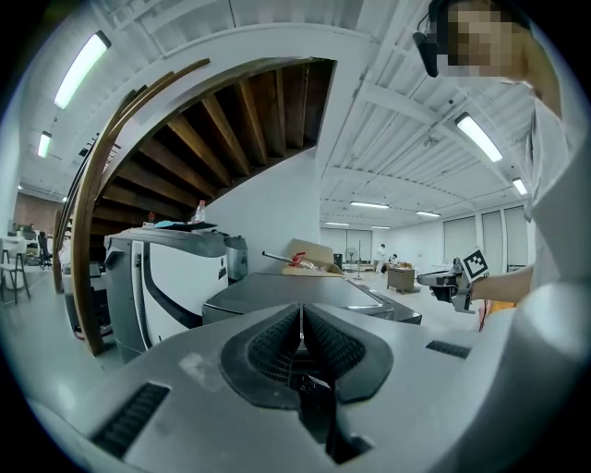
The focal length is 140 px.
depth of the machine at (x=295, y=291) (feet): 1.8
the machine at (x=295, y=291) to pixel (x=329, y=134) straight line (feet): 5.6
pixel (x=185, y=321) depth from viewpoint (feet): 1.5
